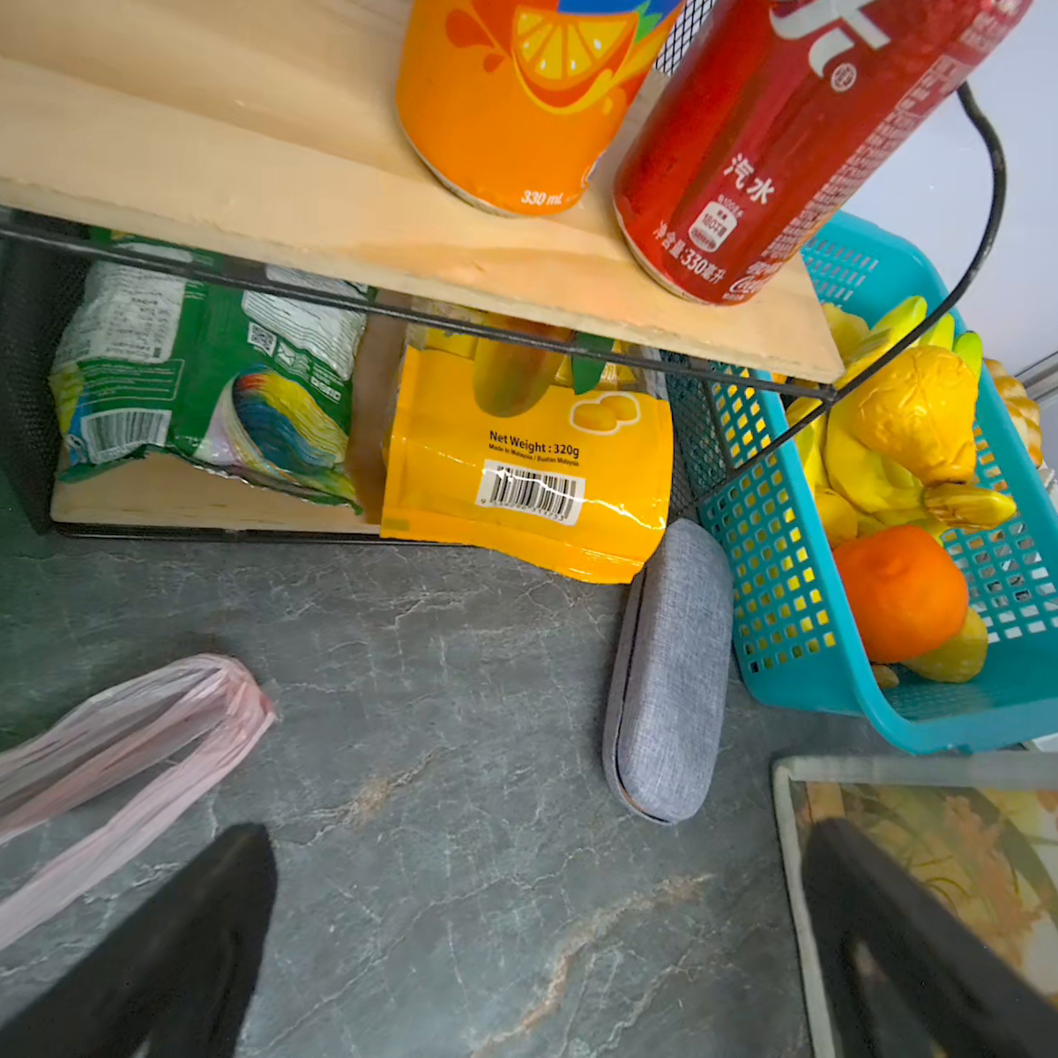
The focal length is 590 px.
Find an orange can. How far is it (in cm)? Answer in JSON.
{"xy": [519, 75], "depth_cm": 14.7}
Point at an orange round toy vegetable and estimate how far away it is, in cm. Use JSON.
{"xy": [907, 589], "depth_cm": 32.5}
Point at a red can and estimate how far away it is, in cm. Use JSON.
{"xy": [808, 82], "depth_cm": 15.2}
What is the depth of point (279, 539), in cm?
28.5
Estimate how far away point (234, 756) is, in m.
0.223
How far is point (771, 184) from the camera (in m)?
0.170
